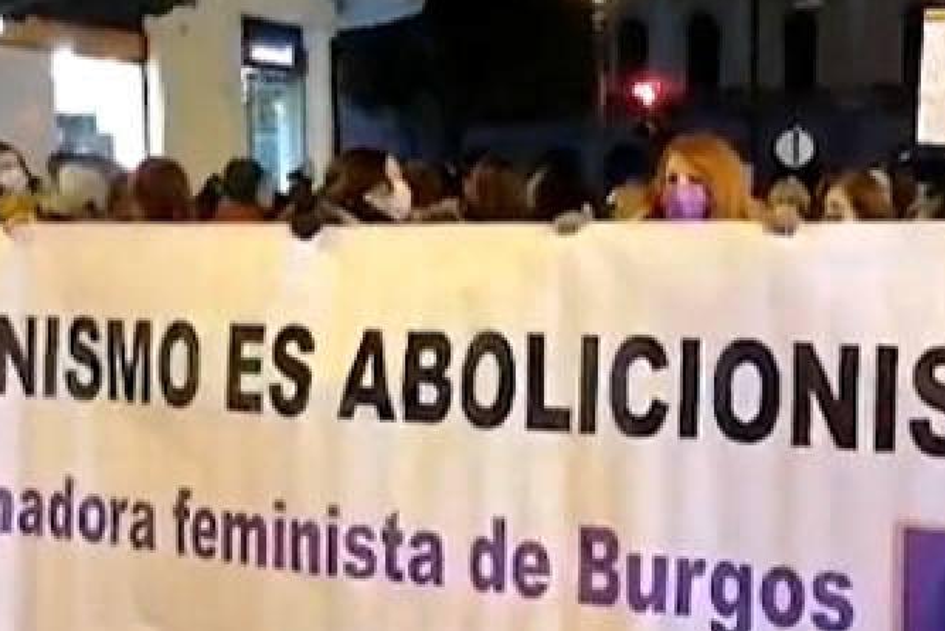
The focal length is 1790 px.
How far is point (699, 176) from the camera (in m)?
5.67
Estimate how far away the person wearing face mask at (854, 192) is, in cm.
631.1
